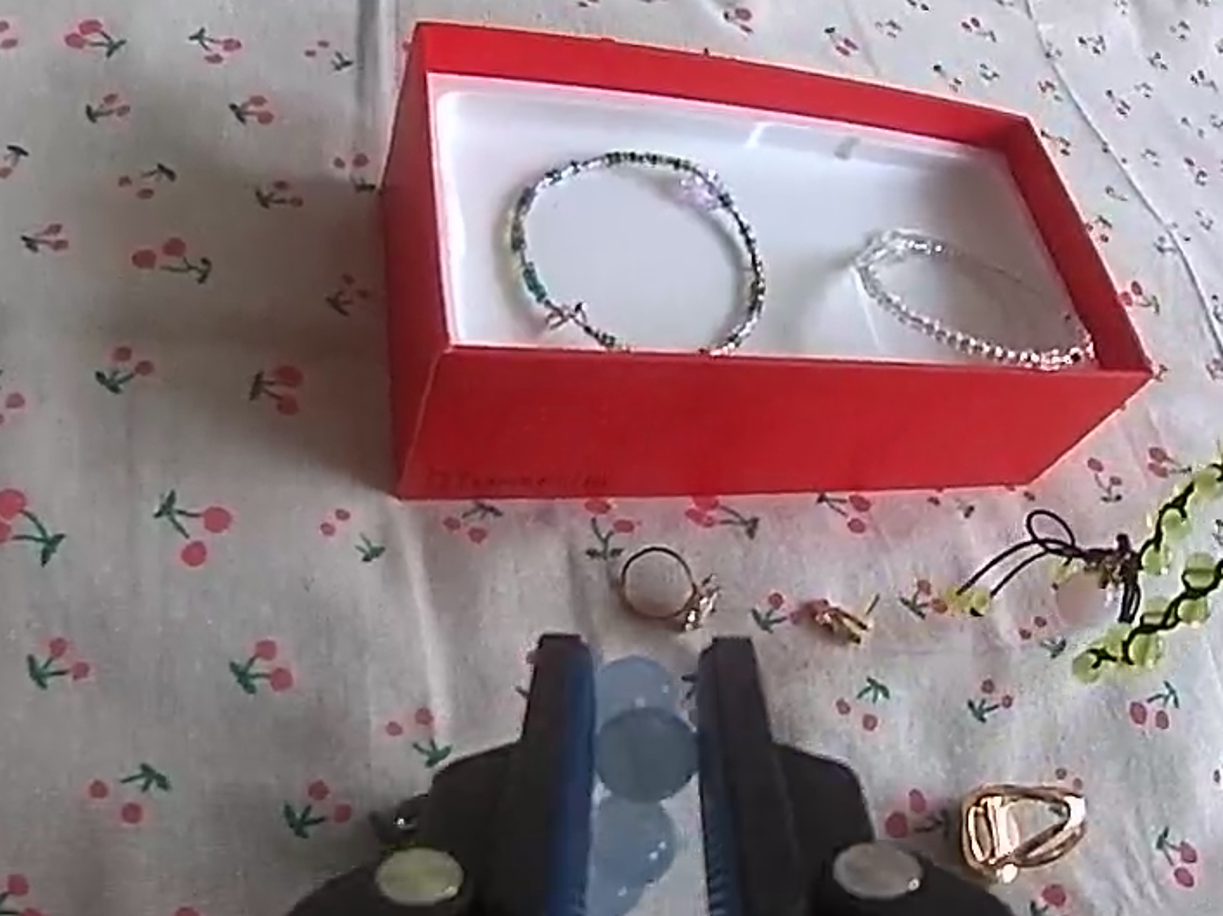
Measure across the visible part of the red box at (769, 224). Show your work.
Actual size ≈ 10.9 cm
Edges: (769, 64), (769, 496)
Size in the image = 496 - 64 = 432 px
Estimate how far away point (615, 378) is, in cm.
20.0
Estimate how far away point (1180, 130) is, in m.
0.448
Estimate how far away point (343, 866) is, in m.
0.173
